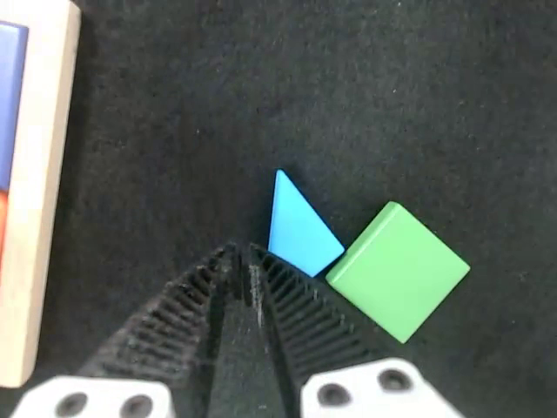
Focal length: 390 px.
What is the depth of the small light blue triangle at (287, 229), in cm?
12.8
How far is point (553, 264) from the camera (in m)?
0.147
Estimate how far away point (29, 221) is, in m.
0.126
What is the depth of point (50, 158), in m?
0.125
